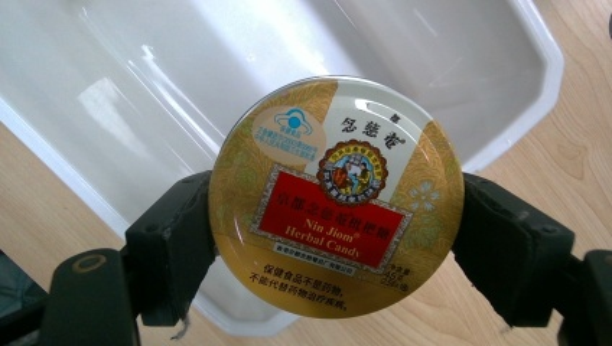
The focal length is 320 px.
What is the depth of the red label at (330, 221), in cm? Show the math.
True span: about 3.1 cm
Endpoints: (269, 200), (390, 242)
Apparent span = sqrt((390 - 269)^2 + (242 - 200)^2) = 128 px
Distance from the camera = focal length * true span / apparent span = 320 * 3.1 / 128 = 7.8 cm
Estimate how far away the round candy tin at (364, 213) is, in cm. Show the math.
True span: about 6.1 cm
Endpoints: (224, 143), (446, 254)
Apparent span = sqrt((446 - 224)^2 + (254 - 143)^2) = 248 px
Distance from the camera = focal length * true span / apparent span = 320 * 6.1 / 248 = 7.9 cm
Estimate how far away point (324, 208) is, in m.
0.073
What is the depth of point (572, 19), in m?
0.243
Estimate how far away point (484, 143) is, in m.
0.132
